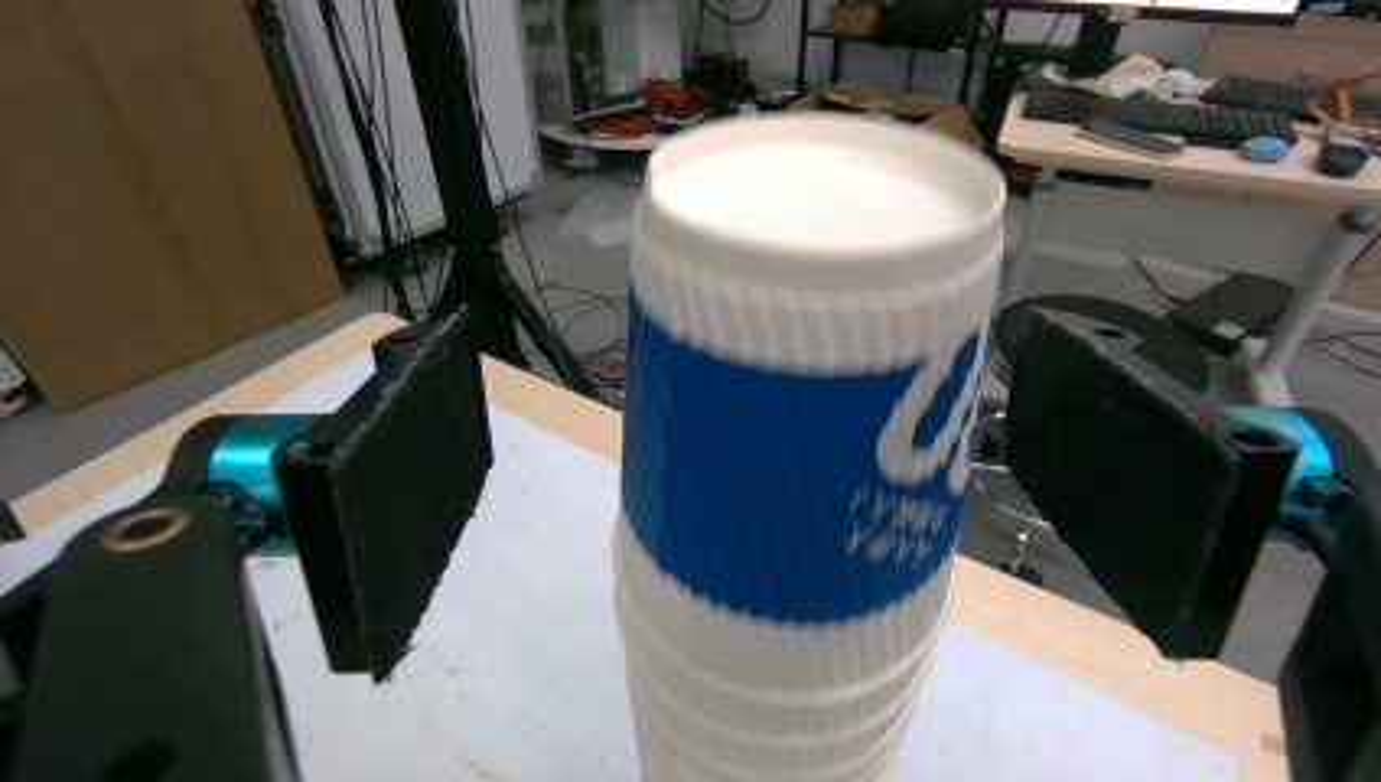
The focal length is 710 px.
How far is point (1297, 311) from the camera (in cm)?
151.2
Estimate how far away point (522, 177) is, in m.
2.564
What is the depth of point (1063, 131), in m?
1.276
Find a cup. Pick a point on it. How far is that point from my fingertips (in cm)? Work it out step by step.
Where the fingertips would meet: pixel (746, 431), depth ~ 11.2 cm
Cup: pixel (819, 219), depth ~ 10.9 cm
Forward = object depth - fingertip depth = 10.9 - 11.2 = -0.3 cm
Right of the fingertips ~ 1.1 cm
Down from the fingertips ~ -3.3 cm
Straight-line distance = sqrt(forward**2 + right**2 + down**2) = sqrt((-0.3)**2 + 1.1**2 + (-3.3)**2) = 3.5 cm
